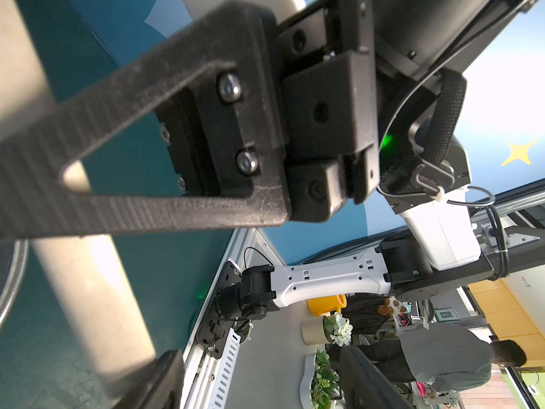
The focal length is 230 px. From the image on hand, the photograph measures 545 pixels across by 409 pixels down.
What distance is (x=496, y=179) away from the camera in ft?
1.879

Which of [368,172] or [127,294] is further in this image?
[368,172]

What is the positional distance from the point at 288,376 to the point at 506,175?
2.349 feet

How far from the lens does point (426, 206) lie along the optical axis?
25.0 centimetres

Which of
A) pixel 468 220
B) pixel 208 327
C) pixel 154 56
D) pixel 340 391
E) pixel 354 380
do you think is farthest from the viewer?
pixel 340 391

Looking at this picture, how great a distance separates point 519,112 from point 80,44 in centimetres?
85.5

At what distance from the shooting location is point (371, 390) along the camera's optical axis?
0.221 ft

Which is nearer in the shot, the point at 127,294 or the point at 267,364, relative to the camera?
the point at 127,294

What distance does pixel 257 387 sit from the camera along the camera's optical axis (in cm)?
49.8

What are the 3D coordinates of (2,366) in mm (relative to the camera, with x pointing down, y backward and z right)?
(152, -212, -271)

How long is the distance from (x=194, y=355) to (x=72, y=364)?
18.1 cm

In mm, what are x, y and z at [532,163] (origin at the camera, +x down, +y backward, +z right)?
(-86, -545, 587)

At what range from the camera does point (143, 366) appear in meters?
0.071

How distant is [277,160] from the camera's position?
78 millimetres

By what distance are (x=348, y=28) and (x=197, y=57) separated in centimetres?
4.6

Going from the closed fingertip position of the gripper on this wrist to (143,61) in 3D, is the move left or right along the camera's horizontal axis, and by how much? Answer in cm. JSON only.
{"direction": "left", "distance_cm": 2.8}

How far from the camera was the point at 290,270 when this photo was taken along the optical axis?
41.4cm

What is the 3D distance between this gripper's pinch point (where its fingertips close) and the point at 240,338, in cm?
46.5

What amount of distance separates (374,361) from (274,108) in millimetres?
2123

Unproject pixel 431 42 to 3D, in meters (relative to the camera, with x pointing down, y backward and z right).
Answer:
(-0.073, -0.116, 0.077)

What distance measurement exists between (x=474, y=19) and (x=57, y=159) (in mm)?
164

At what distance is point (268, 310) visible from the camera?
16.29 inches

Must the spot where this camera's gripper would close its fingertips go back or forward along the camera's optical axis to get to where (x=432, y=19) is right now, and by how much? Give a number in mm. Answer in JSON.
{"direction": "forward", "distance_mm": 19}

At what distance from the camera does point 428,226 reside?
0.268 metres

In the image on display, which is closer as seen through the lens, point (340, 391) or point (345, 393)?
point (345, 393)

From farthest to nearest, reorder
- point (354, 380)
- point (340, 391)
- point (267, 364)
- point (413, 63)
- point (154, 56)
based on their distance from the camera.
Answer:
point (340, 391) → point (267, 364) → point (413, 63) → point (354, 380) → point (154, 56)

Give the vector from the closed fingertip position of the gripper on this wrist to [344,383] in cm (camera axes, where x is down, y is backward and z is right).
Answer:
(1.2, 0.5, 3.2)
